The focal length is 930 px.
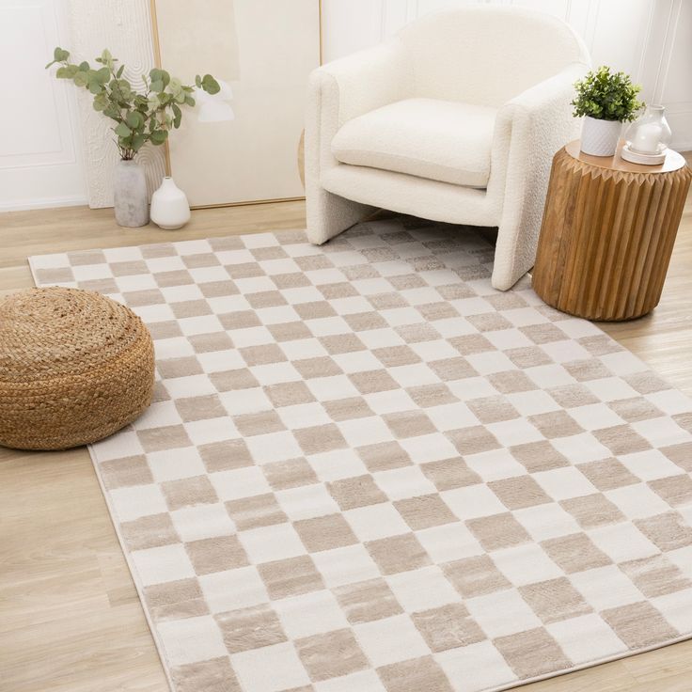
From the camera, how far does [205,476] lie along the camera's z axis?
7.38ft

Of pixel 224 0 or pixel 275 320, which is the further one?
pixel 224 0

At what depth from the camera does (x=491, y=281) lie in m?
3.30

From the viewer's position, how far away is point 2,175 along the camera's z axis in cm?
374

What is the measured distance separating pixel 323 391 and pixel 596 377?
0.81 m

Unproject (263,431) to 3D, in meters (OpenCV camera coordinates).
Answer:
(-0.21, 0.22, 2.43)

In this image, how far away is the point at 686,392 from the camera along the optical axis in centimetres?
267

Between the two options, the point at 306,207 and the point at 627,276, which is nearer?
the point at 627,276

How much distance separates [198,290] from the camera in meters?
3.16

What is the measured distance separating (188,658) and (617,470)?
1.16 meters

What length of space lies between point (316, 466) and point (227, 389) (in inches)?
17.2

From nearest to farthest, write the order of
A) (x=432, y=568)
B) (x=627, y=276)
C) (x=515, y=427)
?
(x=432, y=568) → (x=515, y=427) → (x=627, y=276)

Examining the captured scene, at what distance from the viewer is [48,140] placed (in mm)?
3748

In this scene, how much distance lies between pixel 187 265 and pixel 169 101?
2.18 ft

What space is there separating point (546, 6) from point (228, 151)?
5.22ft

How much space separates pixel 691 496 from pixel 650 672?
584 millimetres

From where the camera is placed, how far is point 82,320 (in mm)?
2299

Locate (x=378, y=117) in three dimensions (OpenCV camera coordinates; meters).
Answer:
(0.11, -0.81, 3.29)

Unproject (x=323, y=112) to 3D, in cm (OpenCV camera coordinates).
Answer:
(-8, -82, 327)

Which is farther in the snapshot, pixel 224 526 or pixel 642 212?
pixel 642 212

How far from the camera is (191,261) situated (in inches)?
133

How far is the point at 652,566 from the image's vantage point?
2.02 m

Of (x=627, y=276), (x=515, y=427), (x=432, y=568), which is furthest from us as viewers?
(x=627, y=276)
